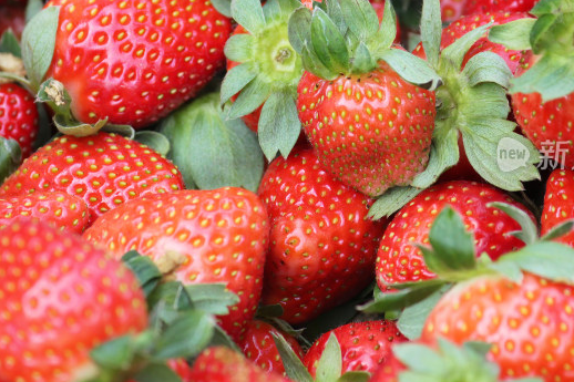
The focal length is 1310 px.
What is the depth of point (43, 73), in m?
0.274
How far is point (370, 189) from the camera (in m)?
0.258
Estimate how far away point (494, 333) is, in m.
0.214
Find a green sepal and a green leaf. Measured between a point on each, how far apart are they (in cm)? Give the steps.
Green sepal: at (213, 146), depth ≈ 28.4 cm
Green leaf: at (40, 44), depth ≈ 27.4 cm
Gap in the image plane ≈ 4.2 cm
Depth gap = 28.4 − 27.4 = 1.0 cm
Total distance = √(gap in the image plane² + depth gap²) = √(4.2² + 1.0²) = 4.3 cm
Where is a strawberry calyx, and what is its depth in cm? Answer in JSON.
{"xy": [465, 114], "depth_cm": 25.3}
